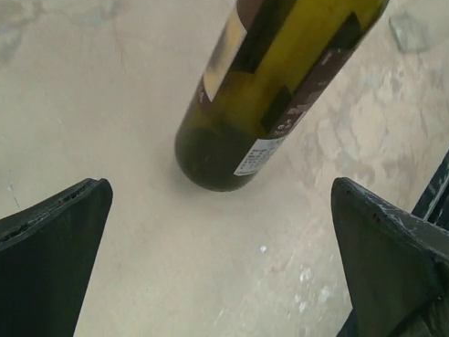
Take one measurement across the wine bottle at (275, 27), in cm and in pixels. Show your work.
Physical size ≈ 6.9 cm
Opposite edges: (233, 7), (344, 62)
Apparent size = √((344 − 233)² + (62 − 7)²) = 124 px
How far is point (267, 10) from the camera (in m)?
0.20
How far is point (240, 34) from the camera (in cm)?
21.9
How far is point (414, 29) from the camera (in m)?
0.47
